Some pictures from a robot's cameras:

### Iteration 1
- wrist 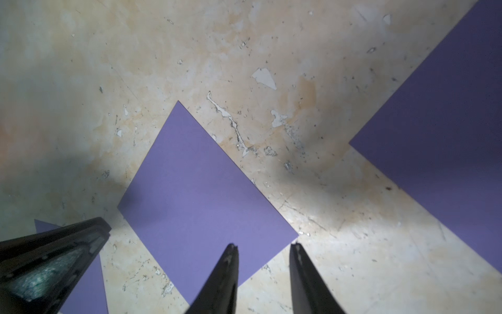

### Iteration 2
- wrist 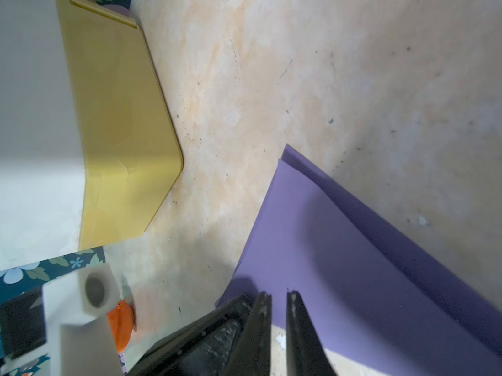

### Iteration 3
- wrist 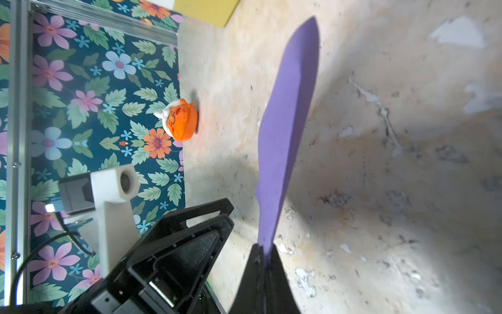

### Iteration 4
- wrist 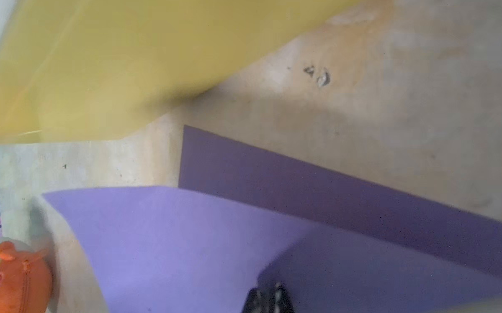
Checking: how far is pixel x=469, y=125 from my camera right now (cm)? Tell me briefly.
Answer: Looks like 7.4 centimeters.
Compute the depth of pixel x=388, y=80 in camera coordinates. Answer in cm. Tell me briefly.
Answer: Pixel x=388, y=80 sits about 8.5 centimeters away.
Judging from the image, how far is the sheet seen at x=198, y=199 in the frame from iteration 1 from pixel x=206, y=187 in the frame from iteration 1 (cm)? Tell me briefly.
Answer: Close to 1.4 centimeters.
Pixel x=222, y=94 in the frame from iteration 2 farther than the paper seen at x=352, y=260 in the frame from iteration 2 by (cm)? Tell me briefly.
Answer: My estimate is 6.8 centimeters.
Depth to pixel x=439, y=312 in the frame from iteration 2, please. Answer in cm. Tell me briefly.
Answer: The camera is 7.4 centimeters from pixel x=439, y=312 in the frame from iteration 2.
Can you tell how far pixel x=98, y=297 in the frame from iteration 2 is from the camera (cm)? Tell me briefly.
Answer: Roughly 13.6 centimeters.
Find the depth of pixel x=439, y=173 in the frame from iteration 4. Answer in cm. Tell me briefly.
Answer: It's about 7.9 centimeters away.
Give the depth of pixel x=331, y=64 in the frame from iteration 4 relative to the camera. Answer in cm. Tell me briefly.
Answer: Looks like 9.6 centimeters.
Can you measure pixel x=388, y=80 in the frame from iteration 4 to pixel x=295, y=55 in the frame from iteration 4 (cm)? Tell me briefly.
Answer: It's about 3.5 centimeters.
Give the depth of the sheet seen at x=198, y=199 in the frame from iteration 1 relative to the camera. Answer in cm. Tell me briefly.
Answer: 16.2 centimeters from the camera.
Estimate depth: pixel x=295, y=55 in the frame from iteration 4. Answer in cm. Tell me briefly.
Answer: Roughly 10.5 centimeters.
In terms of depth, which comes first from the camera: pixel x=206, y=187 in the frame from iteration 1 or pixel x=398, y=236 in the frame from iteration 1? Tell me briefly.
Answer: Closer: pixel x=398, y=236 in the frame from iteration 1
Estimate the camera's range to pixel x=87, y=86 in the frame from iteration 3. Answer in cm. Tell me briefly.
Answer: I'd say 56.6 centimeters.
